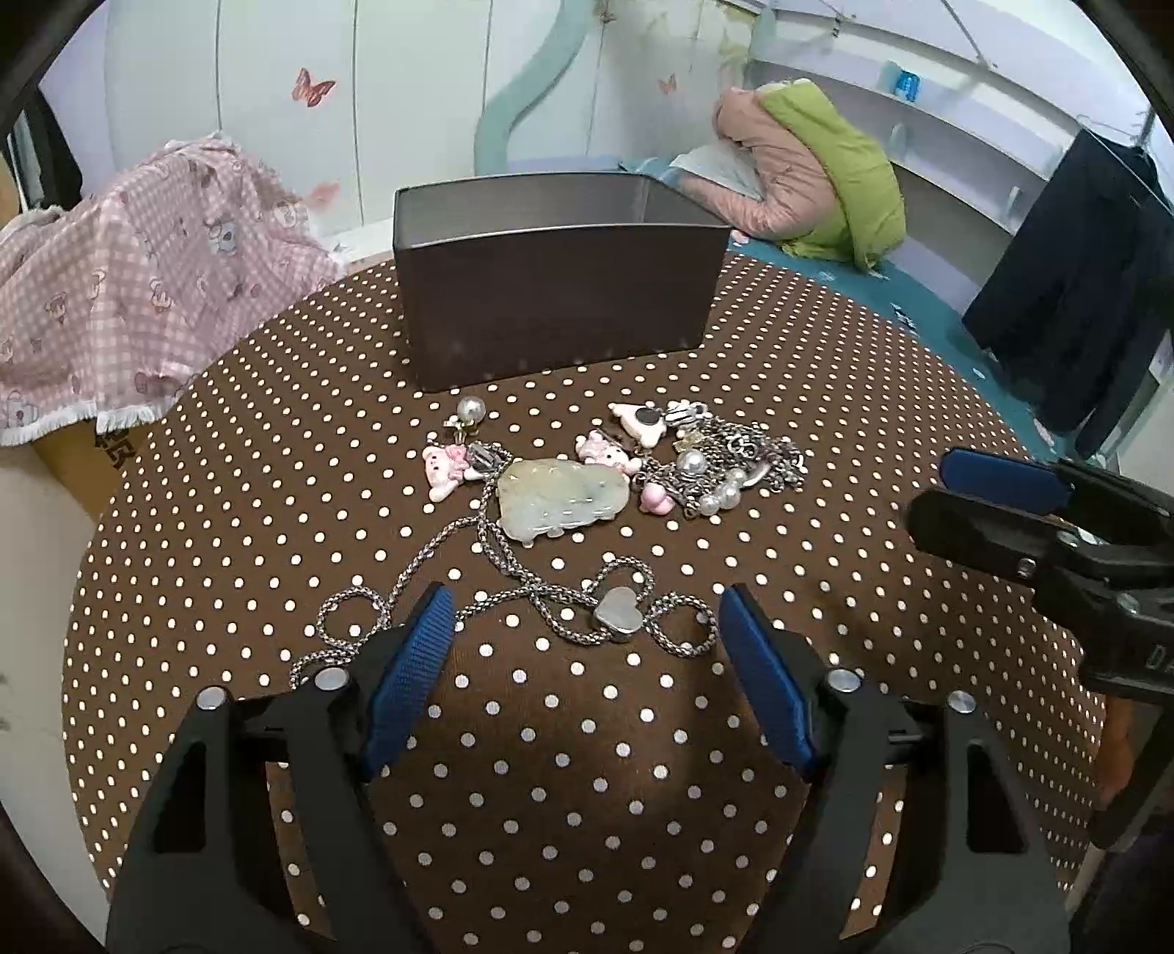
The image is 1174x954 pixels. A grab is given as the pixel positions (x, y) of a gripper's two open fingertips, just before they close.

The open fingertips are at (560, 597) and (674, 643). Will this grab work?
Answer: Yes

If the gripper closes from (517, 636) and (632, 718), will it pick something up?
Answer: No

